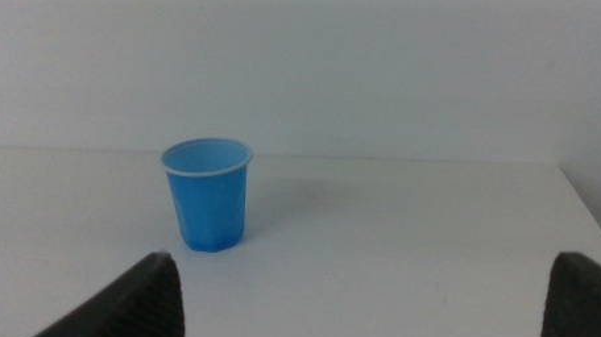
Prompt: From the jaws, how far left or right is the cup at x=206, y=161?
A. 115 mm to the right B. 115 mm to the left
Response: B

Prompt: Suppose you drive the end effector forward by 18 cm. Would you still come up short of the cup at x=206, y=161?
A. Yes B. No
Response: A

